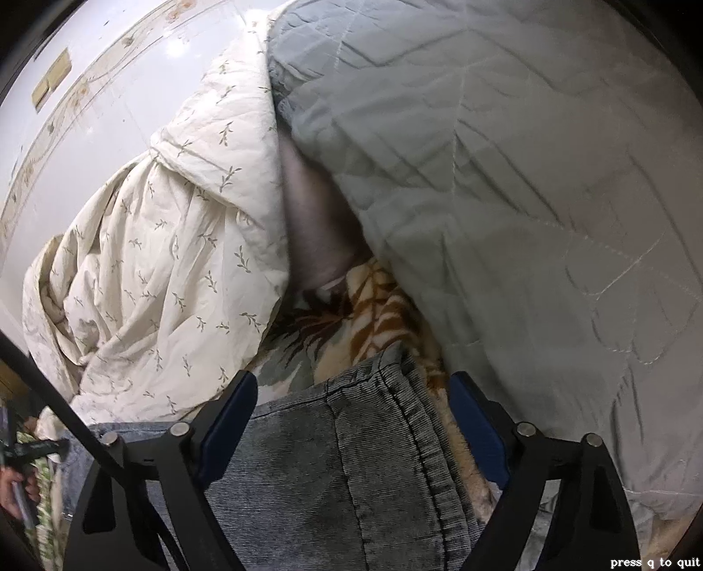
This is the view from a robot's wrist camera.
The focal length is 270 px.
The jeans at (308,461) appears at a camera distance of 6 inches.
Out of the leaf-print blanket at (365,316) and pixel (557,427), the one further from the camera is the leaf-print blanket at (365,316).
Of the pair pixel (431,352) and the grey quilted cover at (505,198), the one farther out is pixel (431,352).
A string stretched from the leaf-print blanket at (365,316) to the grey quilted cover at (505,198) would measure 5 inches.
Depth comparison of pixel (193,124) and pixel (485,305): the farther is pixel (193,124).
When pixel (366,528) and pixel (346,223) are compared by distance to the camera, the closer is pixel (366,528).
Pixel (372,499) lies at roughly 5 inches from the camera.
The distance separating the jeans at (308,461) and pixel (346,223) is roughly 8 inches.
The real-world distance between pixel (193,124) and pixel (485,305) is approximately 11 inches.
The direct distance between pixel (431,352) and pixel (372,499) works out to 4 inches.
